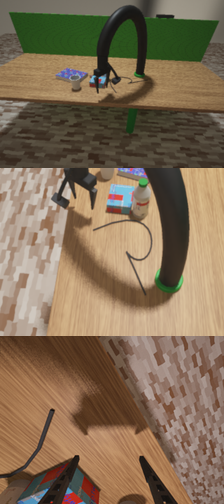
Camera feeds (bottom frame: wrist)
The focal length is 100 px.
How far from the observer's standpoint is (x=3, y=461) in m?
0.177

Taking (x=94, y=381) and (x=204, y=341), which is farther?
(x=204, y=341)

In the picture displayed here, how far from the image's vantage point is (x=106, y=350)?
747 millimetres

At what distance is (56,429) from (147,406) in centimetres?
89.7

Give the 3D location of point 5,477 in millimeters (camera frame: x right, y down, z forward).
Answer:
(-199, 107, 183)

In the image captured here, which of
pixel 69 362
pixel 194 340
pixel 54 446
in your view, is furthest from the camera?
pixel 194 340

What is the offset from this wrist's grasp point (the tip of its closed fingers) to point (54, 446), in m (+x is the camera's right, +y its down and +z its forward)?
(-0.097, -0.002, 0.042)

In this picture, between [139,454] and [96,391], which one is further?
[139,454]

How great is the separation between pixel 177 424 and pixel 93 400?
3.722 feet

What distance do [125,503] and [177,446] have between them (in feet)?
3.824

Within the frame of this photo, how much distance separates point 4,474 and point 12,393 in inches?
6.49

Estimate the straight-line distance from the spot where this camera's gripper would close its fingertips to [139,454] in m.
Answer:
0.081

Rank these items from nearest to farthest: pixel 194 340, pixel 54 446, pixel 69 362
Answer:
1. pixel 69 362
2. pixel 54 446
3. pixel 194 340

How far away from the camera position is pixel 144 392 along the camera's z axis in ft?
2.892

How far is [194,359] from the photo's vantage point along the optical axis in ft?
2.634

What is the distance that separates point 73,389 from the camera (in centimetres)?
13.7

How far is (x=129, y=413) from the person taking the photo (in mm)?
154

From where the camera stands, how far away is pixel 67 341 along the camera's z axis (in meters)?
0.116

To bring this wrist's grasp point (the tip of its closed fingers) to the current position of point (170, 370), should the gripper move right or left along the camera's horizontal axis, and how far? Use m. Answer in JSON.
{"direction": "right", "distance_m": 0.491}

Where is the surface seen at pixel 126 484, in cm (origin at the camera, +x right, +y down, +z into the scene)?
(3.1, 14.2, 21.6)

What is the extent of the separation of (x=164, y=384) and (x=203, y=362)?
34.7cm

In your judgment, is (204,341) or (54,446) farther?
(204,341)

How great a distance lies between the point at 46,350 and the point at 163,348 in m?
0.933

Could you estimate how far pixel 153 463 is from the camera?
19.7 centimetres

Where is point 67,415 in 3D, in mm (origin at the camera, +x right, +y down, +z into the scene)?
(-68, -7, 150)

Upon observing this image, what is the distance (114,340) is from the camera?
0.726 meters
